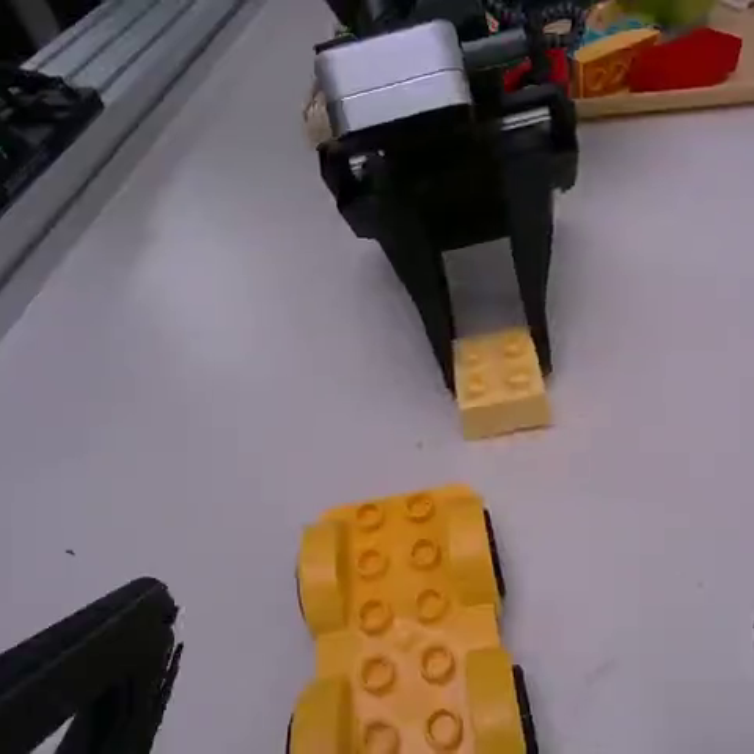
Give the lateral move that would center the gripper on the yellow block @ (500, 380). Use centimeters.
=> From here, 1.2 cm to the right.
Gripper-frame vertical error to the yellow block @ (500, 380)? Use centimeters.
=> Shift 2.6 cm down.
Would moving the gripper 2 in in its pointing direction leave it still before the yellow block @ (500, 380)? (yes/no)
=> Yes
